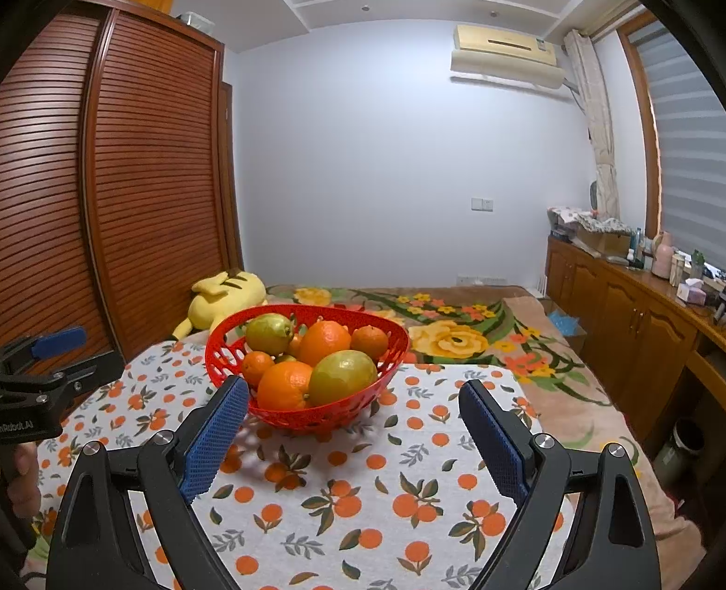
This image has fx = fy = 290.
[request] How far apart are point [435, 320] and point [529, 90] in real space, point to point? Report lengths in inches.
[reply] ~79.3 inches
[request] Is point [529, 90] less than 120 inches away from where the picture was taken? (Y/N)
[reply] Y
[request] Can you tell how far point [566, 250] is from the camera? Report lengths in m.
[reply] ~1.637 metres
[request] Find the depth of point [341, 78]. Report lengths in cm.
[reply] ~173.5 centimetres
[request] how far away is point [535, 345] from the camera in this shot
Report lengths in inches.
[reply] ~37.5 inches
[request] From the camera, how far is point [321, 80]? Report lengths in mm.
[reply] ~1756 millimetres
